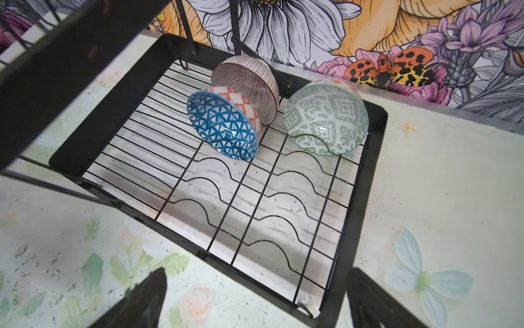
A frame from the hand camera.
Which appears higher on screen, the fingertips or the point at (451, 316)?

In the camera image, the fingertips appear higher than the point at (451, 316).

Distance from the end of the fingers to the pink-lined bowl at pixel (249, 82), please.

The pink-lined bowl at pixel (249, 82) is located 29.7 centimeters from the end effector's fingertips.

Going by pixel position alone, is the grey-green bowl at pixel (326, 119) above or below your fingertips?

The grey-green bowl at pixel (326, 119) appears above the fingertips in the picture.

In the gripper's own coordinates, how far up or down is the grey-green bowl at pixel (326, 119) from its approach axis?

Viewed through the wrist-mounted camera, the grey-green bowl at pixel (326, 119) is displaced vertically from the gripper's boresight by 2.5 centimeters up.

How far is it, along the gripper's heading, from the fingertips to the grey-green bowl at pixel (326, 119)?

Along where the gripper points, the separation between its tips and the grey-green bowl at pixel (326, 119) is 25.0 centimeters.

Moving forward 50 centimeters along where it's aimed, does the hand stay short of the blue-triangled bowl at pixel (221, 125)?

No.

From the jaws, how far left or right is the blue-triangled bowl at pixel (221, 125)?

Measured left/right from the fingertips, the blue-triangled bowl at pixel (221, 125) sits 5.6 centimeters left.

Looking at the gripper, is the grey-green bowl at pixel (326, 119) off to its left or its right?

To center on the grey-green bowl at pixel (326, 119), the arm must translate right.

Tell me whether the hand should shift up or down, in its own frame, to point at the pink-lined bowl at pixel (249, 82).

In the tool frame, pointing straight at the pink-lined bowl at pixel (249, 82) requires the gripper to move up.

